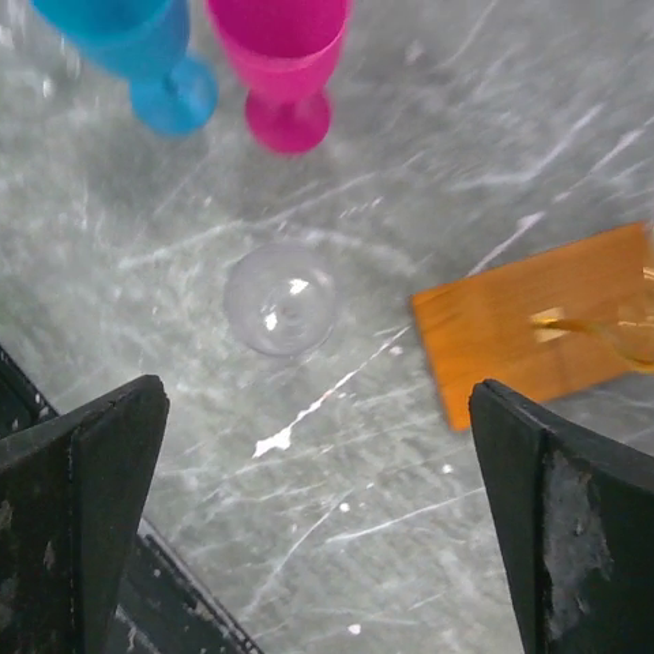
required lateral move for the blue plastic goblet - left
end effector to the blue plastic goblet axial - 0.229 meters
